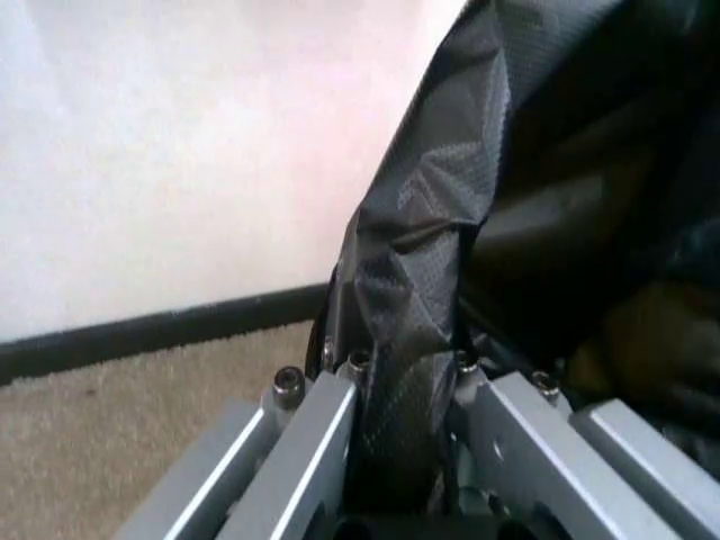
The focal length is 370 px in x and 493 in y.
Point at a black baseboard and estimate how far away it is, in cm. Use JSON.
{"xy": [36, 357], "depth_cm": 41.8}
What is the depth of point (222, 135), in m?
0.35
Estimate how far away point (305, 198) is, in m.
0.43
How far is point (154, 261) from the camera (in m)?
0.41
